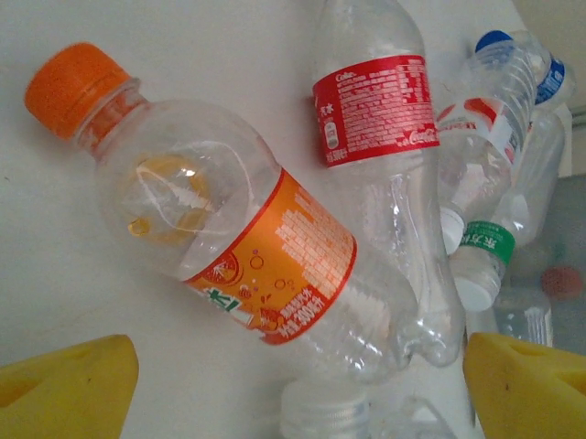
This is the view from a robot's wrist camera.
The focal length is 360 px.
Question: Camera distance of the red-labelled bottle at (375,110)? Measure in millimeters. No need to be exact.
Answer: About 170mm

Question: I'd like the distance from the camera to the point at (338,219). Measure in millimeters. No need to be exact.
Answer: About 213mm

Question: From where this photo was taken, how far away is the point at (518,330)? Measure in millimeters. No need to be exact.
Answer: About 289mm

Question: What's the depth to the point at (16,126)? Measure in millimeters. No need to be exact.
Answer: About 118mm

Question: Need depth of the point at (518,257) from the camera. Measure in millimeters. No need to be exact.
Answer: About 363mm

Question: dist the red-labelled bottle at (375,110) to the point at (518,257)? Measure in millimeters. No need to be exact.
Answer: About 286mm

